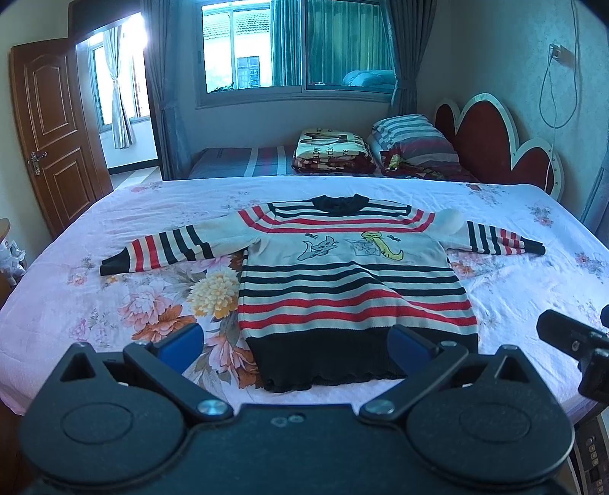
Query: What is the depth value of the spot at pixel (103, 207) (m)? Tell me briefly.
Result: 0.75 metres.
Query: What's the distance to the spot at pixel (534, 265) from the camera position (m)? Tell me briefly.
Result: Close to 0.53 metres.
Query: What's the depth of the bed at (76, 305) in this frame (m)? Tell me briefly.
Result: About 0.42 metres from the camera.
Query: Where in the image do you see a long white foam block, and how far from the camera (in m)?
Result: I can't answer that: there isn't a long white foam block in the photo.
